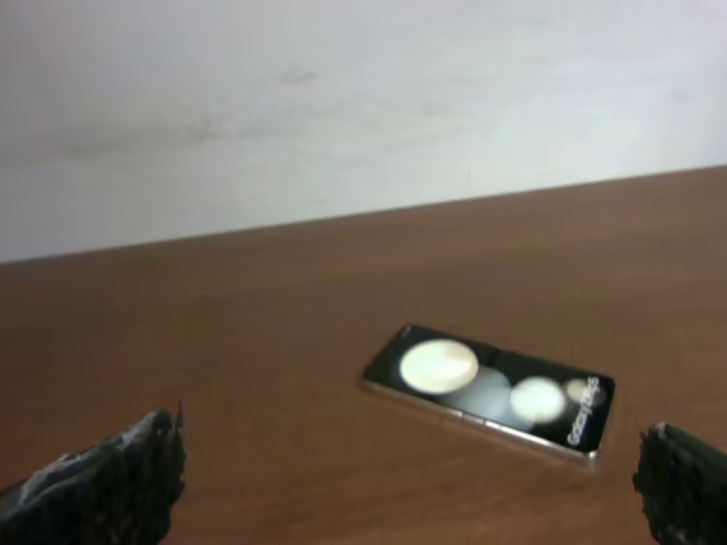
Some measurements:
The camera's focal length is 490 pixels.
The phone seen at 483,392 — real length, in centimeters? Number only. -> 16.9
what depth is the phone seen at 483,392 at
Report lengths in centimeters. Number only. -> 33.2
